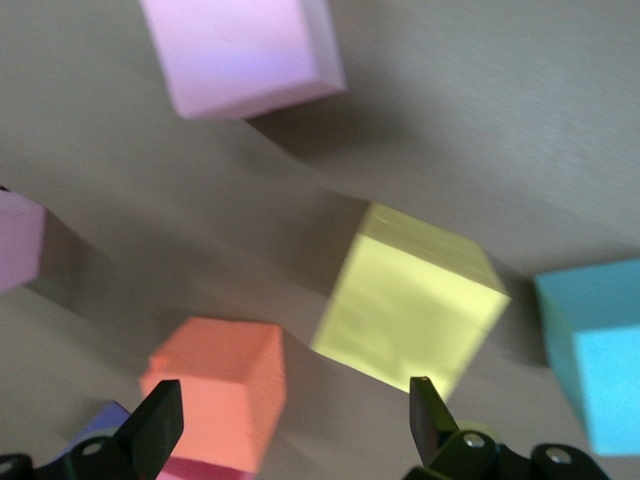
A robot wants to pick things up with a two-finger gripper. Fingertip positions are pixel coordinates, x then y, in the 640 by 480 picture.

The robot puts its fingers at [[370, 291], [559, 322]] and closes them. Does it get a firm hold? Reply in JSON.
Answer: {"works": false, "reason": "finger_hits_object"}

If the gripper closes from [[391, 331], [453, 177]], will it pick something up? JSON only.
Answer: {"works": false, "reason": "finger_hits_object"}

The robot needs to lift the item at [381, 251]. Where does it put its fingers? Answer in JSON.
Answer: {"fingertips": [[313, 277], [485, 335]]}

